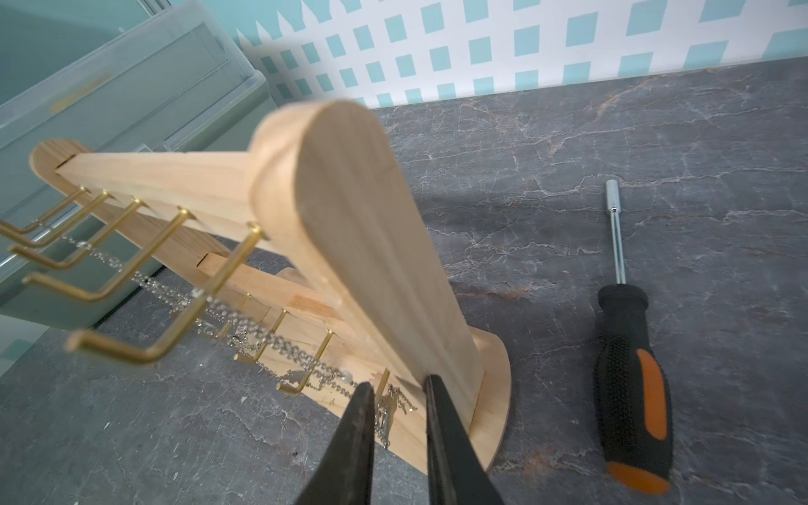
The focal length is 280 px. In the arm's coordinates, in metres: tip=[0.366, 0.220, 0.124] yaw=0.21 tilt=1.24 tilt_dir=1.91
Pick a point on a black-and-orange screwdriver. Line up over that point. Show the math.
Black-and-orange screwdriver: at (630, 384)
Spot straight below the gripper: (461, 461)
Error right in the image ≈ 0.095 m
Error up in the image ≈ 0.023 m
Image right, in the arm's axes = (cos(yaw), sin(yaw)) = (cos(0.21), sin(0.21)) = (0.978, 0.208)
Image up, in the arm's axes = (-sin(yaw), cos(yaw)) = (-0.208, 0.978)
Move = error right * image right + error up * image up = 0.095 * (0.978, 0.208) + 0.023 * (-0.208, 0.978) = (0.088, 0.042) m
Target = tip + move = (0.366, 0.220) + (0.088, 0.042) = (0.454, 0.262) m
Distance to move = sqrt(0.088^2 + 0.042^2) = 0.098 m
Lined up already (within 0.02 m)? 0.098 >= 0.02, so no
